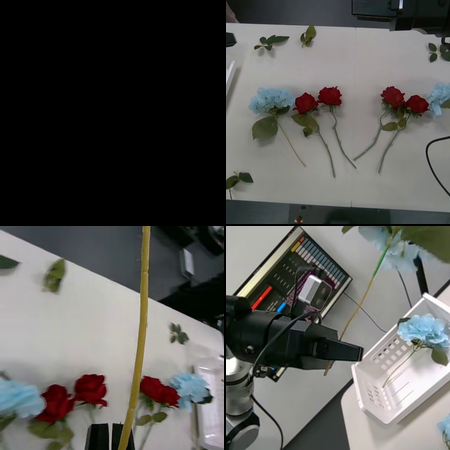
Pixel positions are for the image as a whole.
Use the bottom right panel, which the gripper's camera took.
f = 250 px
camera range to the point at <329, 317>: 2344 millimetres
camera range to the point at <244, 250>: 2079 millimetres
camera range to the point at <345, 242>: 2186 millimetres
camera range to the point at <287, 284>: 1983 millimetres
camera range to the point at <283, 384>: 2579 millimetres
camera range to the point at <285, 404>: 2683 millimetres
